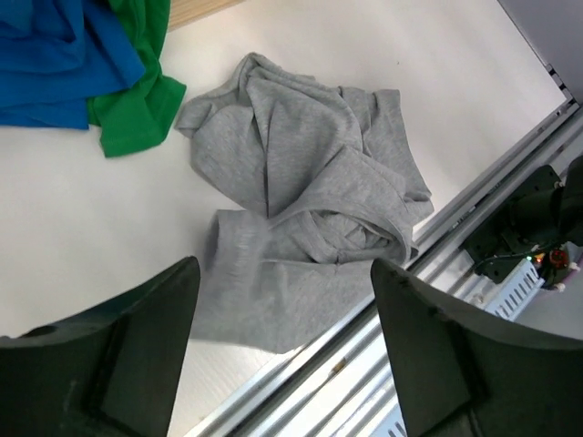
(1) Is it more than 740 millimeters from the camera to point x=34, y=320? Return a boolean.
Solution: False
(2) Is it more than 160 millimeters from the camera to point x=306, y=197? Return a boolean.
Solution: True
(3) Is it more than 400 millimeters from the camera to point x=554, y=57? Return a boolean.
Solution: True
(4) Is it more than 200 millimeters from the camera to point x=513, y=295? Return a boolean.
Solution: True
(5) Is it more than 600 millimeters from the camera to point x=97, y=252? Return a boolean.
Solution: False
